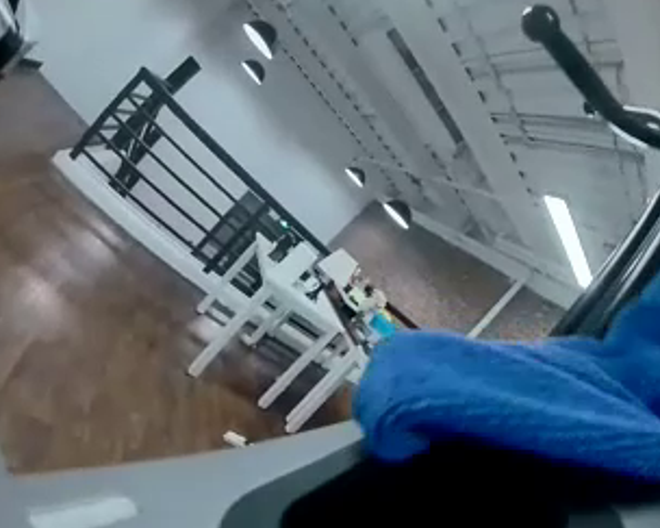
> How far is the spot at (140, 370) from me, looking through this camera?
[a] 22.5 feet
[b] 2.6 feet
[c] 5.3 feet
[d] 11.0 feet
[c]
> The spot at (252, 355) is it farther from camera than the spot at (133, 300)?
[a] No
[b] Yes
[b]
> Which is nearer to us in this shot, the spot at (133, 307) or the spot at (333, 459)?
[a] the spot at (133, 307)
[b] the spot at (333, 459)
[b]
